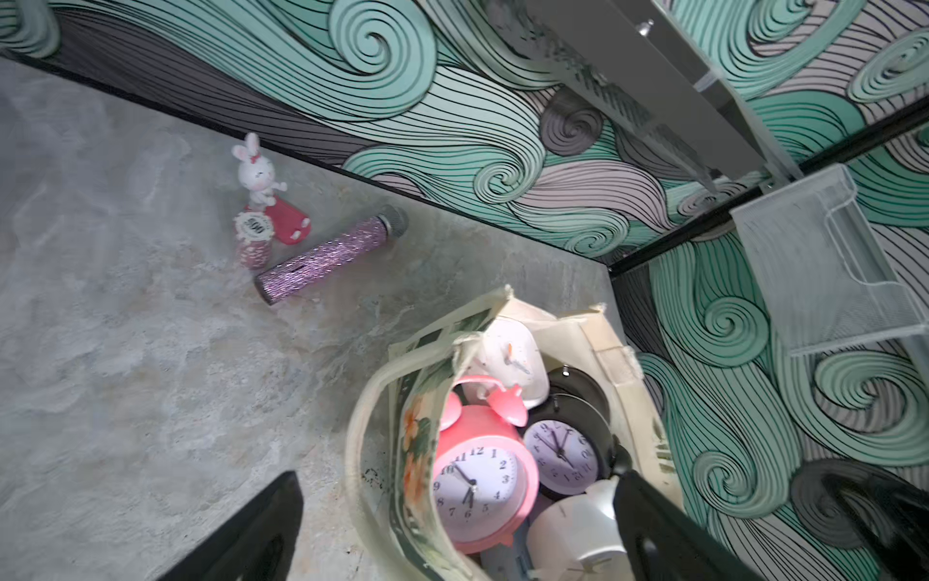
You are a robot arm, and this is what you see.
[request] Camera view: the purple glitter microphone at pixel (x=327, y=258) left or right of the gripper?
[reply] Left
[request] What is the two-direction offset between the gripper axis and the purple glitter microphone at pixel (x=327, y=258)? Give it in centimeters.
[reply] Left by 17 centimeters, down by 7 centimeters
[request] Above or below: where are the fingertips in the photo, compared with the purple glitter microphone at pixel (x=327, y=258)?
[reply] Below
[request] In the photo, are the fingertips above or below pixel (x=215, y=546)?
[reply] Above
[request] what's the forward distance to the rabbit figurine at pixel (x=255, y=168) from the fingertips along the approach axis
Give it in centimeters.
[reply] 33 centimeters
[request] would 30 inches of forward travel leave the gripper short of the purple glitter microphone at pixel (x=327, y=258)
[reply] Nope
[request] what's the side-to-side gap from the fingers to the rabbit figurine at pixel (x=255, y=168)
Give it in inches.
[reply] Left by 9 inches
